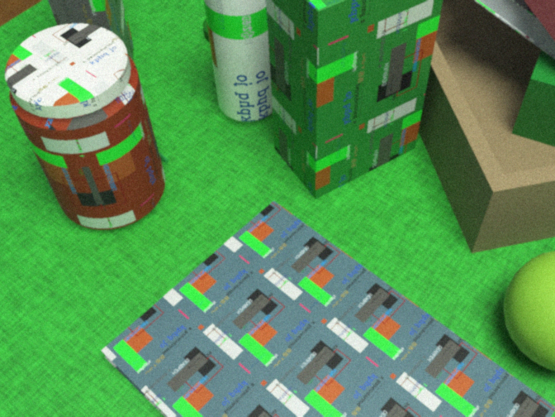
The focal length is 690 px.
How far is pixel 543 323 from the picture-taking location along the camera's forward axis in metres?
0.411

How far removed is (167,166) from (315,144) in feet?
0.467

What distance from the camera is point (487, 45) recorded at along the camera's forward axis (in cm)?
64.1

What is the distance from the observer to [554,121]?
21.47 inches

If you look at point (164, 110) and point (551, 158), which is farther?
point (164, 110)

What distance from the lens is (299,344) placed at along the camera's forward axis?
460 mm

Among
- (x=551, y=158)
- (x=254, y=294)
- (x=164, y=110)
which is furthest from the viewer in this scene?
(x=164, y=110)

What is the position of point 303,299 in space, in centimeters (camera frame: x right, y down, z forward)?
(1.8, 6.3, 48.0)

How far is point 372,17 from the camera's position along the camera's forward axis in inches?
16.86

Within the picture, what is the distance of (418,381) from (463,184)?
149 mm

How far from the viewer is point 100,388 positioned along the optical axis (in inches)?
18.08

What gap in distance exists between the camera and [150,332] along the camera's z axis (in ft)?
1.540

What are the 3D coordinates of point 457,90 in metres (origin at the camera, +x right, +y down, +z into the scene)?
(0.134, -0.087, 0.506)

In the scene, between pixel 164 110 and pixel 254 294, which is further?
pixel 164 110

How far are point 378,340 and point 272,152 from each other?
0.630 feet

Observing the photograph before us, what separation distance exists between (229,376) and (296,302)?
69 mm

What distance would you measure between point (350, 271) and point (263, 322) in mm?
73

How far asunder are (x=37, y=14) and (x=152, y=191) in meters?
0.284

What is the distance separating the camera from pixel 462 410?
0.429 meters

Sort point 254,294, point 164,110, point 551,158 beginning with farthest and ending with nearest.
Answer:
point 164,110 > point 551,158 > point 254,294

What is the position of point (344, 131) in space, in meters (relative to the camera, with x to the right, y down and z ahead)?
(0.049, -0.056, 0.500)

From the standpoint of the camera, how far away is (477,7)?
67.5 cm
